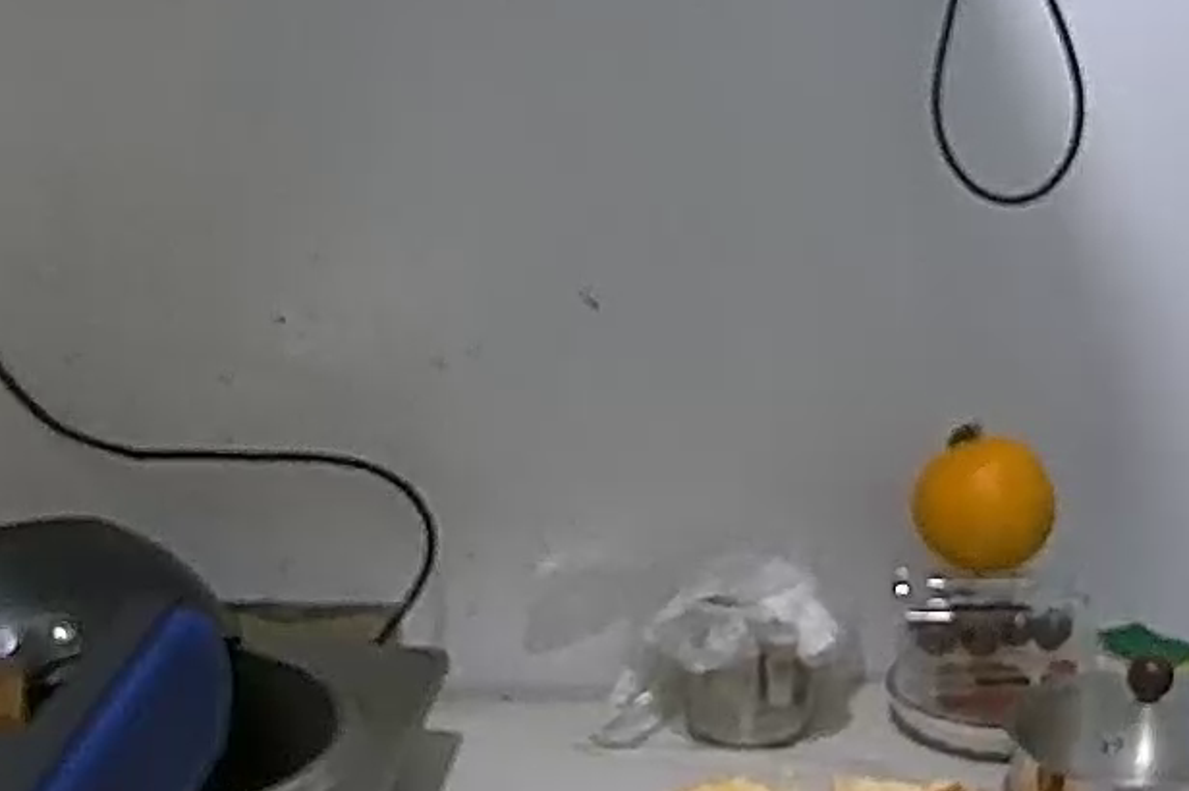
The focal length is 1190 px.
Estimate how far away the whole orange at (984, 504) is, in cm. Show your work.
Physical span ≈ 9.2 cm
Opposite edges: (938, 558), (1032, 450)
Span in pixels = √((1032 − 938)² + (558 − 450)²) = 143 px
Distance = focal length × physical span ÷ span in pixels = 1190 × 9.2 ÷ 143 = 76.6 cm
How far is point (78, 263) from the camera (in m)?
0.799
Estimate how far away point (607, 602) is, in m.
0.855
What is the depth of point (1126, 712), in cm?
61.7
